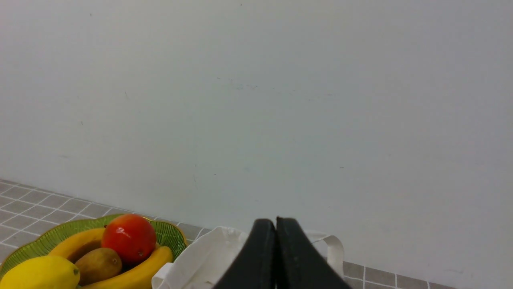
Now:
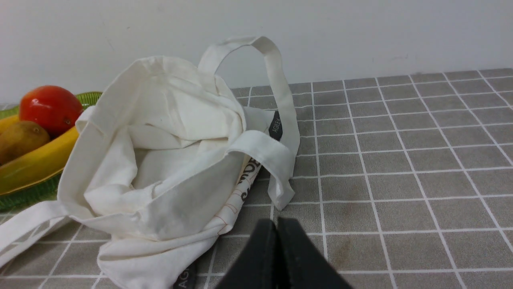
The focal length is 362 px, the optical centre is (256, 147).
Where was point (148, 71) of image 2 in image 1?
[225, 238]
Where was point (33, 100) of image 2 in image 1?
[118, 228]
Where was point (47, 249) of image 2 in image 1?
out of view
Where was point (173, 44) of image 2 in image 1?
[247, 200]
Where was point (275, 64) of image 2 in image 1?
[337, 259]
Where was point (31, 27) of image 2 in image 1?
[135, 155]
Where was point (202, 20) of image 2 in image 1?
[278, 189]
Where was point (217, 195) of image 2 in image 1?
out of view
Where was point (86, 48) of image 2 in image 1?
[173, 182]
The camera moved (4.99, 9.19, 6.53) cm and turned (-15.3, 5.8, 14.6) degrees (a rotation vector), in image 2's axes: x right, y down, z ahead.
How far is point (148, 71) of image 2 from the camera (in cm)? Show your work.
Match in image 1: (225, 238)
Lens distortion: small
With the camera's turn undone = (225, 238) rotated by (15.3, -5.8, -14.6) degrees = (201, 150)
Parallax in y = 150 - 71 = 79 px
Pixels from centre = 150 - 147 = 3 px
Depth = (focal length * move down - pixels from centre * move ahead) / parallax = (362 * 9.19 - 3 * 6.53) / 79 = (3326.78 - 19.59) / 79 = 3307.19 / 79 = 41.9 cm
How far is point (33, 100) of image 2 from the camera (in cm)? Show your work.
Match in image 1: (118, 228)
Lens distortion: small
With the camera's turn undone = (118, 228) rotated by (15.3, -5.8, -14.6) degrees = (94, 169)
Parallax in y = 169 - 100 = 69 px
Pixels from centre = 169 - 147 = 22 px
Depth = (focal length * move down - pixels from centre * move ahead) / parallax = (362 * 9.19 - 22 * 6.53) / 69 = (3326.78 - 143.66) / 69 = 3183.12 / 69 = 46.1 cm
